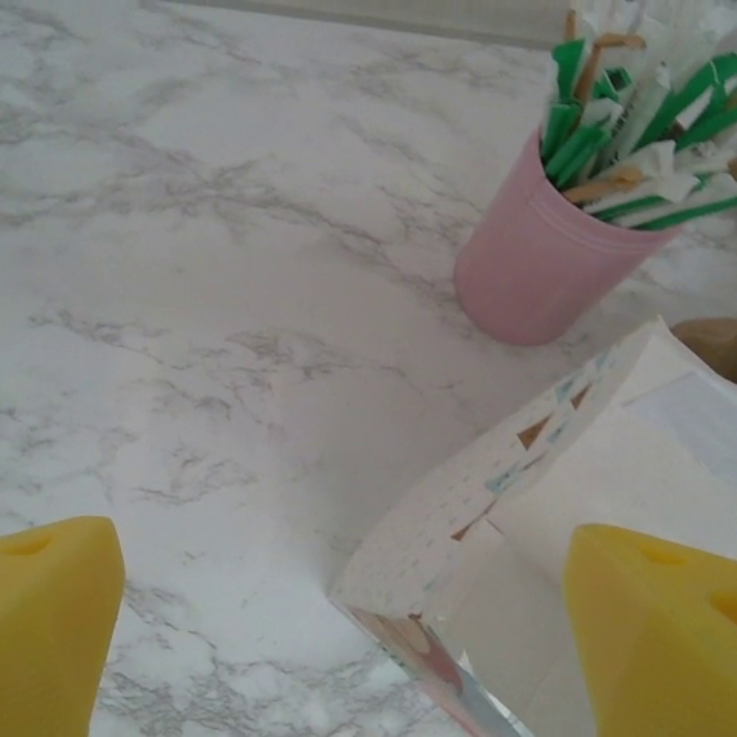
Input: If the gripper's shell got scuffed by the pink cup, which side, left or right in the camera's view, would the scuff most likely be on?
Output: Right.
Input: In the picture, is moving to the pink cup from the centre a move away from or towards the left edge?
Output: Away from.
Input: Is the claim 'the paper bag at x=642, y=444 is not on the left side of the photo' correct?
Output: Yes.
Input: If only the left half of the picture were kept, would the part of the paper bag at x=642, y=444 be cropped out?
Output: Yes.
